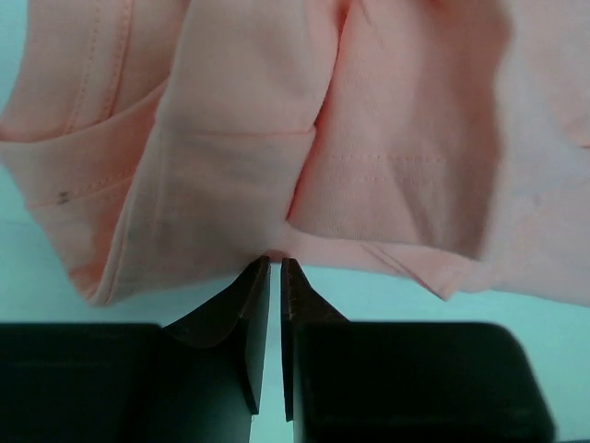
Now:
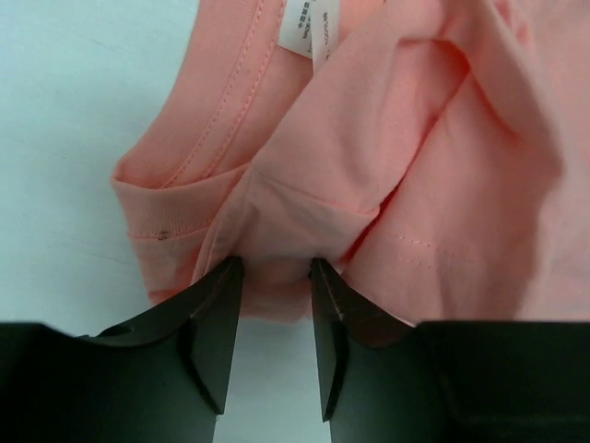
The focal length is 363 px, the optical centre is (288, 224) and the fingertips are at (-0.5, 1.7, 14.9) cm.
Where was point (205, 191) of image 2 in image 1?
[105, 136]
